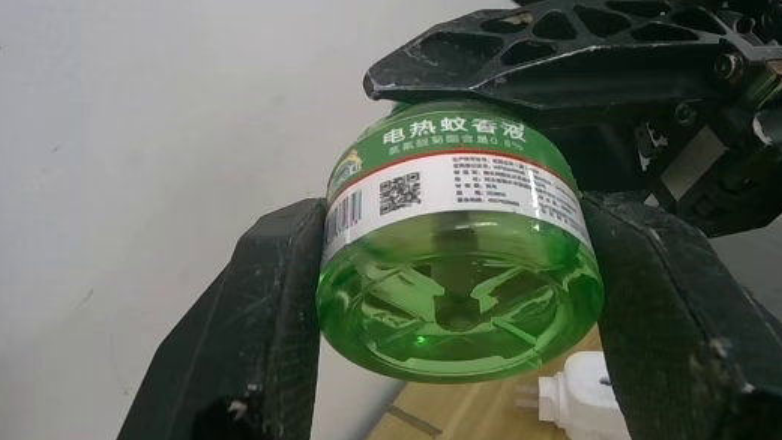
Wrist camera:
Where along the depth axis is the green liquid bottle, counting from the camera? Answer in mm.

76 millimeters

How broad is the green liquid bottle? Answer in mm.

37 millimeters

